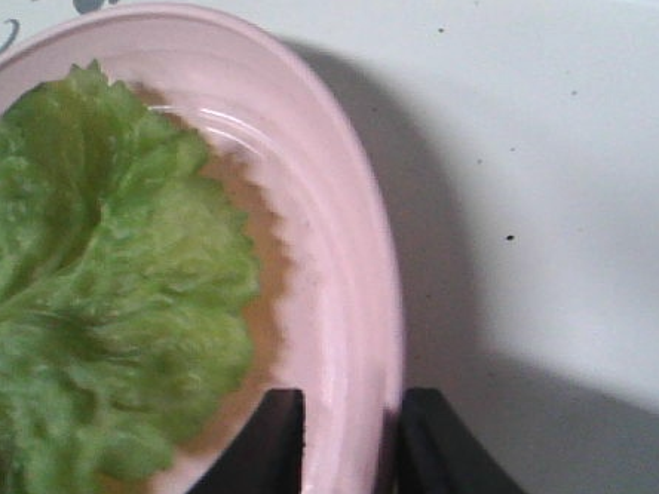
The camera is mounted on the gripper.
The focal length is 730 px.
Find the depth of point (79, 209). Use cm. 18.8 centimetres
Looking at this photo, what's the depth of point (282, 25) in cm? 20.8 centimetres
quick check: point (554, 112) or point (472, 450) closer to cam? point (472, 450)
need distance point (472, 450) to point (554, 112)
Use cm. 9.5 centimetres
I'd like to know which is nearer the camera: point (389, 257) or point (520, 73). point (389, 257)
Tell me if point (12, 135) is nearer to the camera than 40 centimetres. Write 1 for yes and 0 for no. 1
